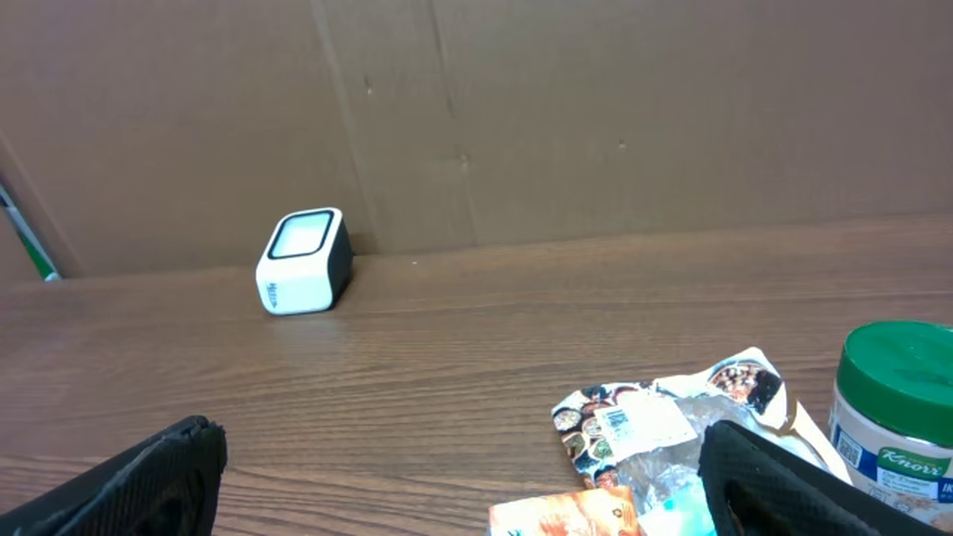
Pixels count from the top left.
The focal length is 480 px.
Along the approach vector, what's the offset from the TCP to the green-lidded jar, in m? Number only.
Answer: 0.101
